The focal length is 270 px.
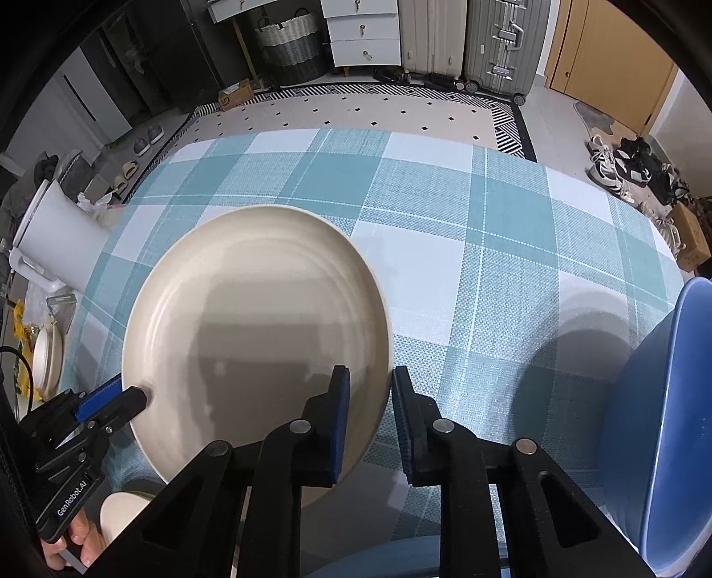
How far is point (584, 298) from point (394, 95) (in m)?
1.409

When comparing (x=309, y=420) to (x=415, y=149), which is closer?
(x=309, y=420)

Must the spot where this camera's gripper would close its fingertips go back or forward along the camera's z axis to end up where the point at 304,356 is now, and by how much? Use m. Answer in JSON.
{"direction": "forward", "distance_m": 0.034}

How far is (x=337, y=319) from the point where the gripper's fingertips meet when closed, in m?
0.053

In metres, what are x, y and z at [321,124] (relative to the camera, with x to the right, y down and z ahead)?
(-0.214, -0.834, 1.022)

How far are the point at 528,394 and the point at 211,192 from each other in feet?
1.107

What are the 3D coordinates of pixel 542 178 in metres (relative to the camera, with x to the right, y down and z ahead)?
(0.171, -0.127, 0.205)

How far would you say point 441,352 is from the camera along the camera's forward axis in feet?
0.535

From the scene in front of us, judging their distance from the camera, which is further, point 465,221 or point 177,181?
point 177,181

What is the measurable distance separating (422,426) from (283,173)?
247mm

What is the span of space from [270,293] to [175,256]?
3.70 inches

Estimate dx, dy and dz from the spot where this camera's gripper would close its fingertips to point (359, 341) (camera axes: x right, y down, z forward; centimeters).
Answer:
(-0.6, -1.7, 3.2)

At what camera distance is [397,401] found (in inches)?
3.94

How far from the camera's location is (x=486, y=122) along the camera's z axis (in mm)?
958

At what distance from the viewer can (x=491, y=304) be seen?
170 millimetres

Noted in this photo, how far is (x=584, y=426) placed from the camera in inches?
5.25

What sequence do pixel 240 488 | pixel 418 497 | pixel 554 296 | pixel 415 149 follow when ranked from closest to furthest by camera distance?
pixel 240 488, pixel 418 497, pixel 554 296, pixel 415 149

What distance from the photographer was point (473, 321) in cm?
16.8

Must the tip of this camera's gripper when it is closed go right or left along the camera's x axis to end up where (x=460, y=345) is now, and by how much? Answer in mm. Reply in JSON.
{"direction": "right", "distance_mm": 57}

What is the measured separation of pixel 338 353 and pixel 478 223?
142 mm

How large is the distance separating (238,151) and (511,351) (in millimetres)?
342

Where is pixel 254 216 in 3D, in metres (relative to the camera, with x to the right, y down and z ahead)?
(-0.083, -0.067, 0.180)

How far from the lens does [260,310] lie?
174 mm

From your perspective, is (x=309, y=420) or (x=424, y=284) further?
(x=424, y=284)

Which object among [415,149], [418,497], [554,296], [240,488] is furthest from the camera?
[415,149]

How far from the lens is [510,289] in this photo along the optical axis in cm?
17.2

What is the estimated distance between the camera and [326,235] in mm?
170
